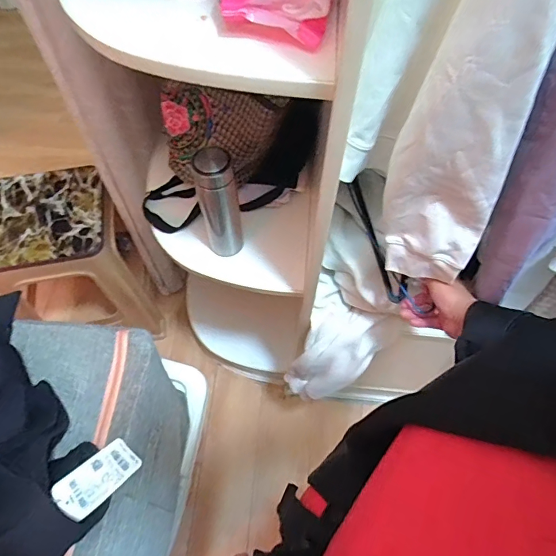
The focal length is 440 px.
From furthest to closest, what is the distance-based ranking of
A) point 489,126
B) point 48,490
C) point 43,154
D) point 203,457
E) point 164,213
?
point 43,154, point 203,457, point 164,213, point 48,490, point 489,126

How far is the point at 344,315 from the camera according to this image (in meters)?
0.838

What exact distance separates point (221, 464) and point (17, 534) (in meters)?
0.857

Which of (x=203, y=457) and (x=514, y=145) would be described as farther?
(x=203, y=457)

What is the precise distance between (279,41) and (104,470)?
1.648ft

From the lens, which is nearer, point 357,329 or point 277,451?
point 357,329

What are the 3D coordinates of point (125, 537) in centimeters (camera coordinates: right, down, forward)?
(-17.8, 30.0, 53.2)

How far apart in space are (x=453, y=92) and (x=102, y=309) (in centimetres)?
130.5

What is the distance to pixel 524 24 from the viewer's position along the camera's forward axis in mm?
327

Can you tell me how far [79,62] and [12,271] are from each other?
0.532 m

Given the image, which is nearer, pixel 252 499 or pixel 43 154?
pixel 252 499

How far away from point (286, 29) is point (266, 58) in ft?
0.107

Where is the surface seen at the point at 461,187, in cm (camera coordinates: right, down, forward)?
(20.8, -10.3, 48.7)

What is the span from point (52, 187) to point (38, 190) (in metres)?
0.032

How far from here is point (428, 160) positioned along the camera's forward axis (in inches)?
18.42

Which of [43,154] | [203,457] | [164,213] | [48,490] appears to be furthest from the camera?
[43,154]

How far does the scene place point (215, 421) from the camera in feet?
4.217

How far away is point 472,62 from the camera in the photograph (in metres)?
0.359

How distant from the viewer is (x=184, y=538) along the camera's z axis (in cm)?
115.4

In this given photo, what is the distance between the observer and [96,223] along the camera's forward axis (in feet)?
3.314

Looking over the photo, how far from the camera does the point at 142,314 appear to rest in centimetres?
131.4

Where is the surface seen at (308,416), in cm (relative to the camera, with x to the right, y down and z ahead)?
(8.9, 40.1, 130.9)

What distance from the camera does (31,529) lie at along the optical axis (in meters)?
0.451
